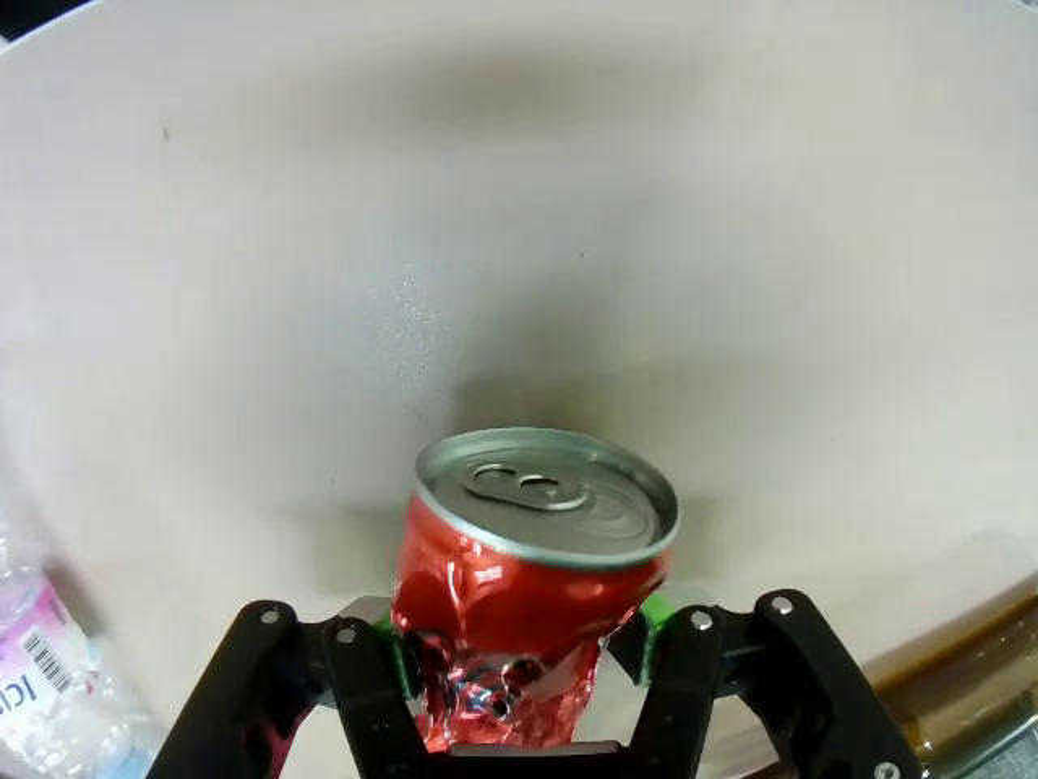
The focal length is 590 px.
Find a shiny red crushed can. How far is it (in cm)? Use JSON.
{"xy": [539, 536], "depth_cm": 10.4}
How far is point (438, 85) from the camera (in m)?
0.119
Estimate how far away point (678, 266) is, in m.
0.133
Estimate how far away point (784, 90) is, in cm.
12.0
